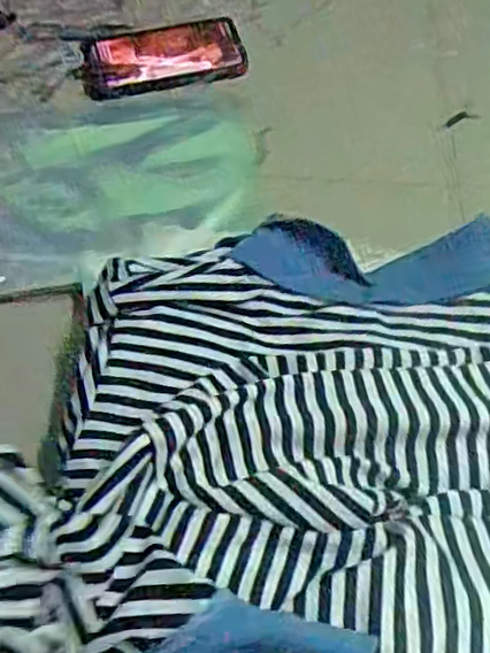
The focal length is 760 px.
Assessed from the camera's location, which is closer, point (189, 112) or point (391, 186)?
point (189, 112)

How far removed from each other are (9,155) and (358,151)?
0.604m

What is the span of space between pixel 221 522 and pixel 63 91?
0.505 meters

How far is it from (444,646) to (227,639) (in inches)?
5.03

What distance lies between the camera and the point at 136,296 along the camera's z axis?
1.773 feet

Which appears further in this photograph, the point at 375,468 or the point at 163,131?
the point at 163,131

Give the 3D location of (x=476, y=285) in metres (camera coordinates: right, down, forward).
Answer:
(0.171, -0.030, 0.566)

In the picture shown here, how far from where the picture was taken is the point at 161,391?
51.9cm

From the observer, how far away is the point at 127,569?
0.367m

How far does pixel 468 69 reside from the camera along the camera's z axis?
41.78 inches

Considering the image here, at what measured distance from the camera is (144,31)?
78.2cm

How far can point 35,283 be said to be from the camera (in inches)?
25.02

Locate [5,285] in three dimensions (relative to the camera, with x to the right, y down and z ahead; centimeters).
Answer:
(-20.0, -3.4, 63.3)

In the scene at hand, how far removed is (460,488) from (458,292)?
0.523 ft

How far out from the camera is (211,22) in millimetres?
800

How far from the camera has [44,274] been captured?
637 mm

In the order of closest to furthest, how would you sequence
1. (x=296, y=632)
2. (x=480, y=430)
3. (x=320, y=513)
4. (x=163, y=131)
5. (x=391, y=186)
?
(x=296, y=632)
(x=320, y=513)
(x=480, y=430)
(x=163, y=131)
(x=391, y=186)

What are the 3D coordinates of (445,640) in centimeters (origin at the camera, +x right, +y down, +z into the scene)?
(10.6, 16.7, 39.9)

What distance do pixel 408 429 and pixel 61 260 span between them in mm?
330

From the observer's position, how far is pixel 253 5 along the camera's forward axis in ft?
2.875

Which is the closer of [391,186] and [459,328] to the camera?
[459,328]

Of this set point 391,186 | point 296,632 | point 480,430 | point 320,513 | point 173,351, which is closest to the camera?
point 296,632

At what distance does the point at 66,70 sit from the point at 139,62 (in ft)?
0.239
